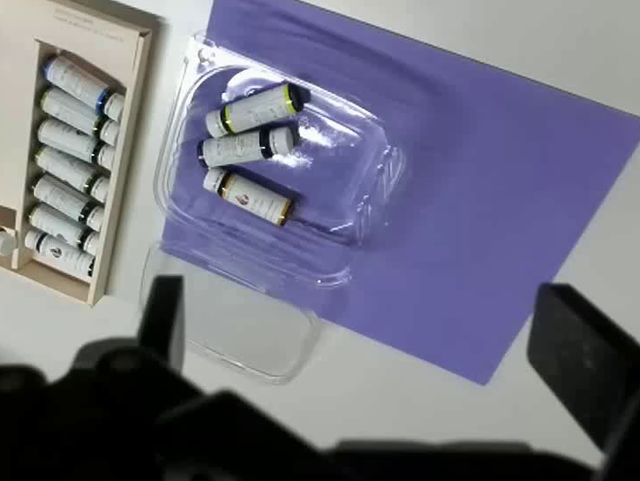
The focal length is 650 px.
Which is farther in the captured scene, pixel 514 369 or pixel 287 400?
pixel 287 400

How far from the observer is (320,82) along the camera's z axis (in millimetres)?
514

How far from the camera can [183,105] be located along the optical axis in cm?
54.4

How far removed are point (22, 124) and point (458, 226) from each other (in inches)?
15.73

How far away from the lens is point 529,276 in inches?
21.90

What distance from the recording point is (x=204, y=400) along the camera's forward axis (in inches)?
3.78

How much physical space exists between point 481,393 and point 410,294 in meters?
0.120

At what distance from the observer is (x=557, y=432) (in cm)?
62.2

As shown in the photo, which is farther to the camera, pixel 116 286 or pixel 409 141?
pixel 116 286

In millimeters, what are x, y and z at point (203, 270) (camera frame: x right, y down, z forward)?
(-113, 29, 617)

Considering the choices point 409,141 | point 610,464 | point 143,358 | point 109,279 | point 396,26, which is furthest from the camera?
point 109,279

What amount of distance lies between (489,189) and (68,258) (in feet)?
1.287

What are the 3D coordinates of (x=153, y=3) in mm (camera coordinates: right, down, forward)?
(-135, -192, 509)

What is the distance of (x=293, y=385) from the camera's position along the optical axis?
2.162 ft

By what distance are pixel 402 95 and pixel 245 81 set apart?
12.5cm

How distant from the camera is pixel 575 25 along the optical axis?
1.531 ft

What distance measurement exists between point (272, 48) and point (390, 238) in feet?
0.611

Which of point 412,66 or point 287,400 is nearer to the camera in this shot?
point 412,66

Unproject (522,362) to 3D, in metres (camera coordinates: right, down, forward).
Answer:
(0.175, 0.106, 0.596)

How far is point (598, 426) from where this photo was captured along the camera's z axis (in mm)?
142

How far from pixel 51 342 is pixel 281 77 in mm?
408

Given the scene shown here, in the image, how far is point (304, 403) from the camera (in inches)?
26.24

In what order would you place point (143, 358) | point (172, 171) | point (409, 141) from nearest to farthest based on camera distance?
point (143, 358) < point (409, 141) < point (172, 171)
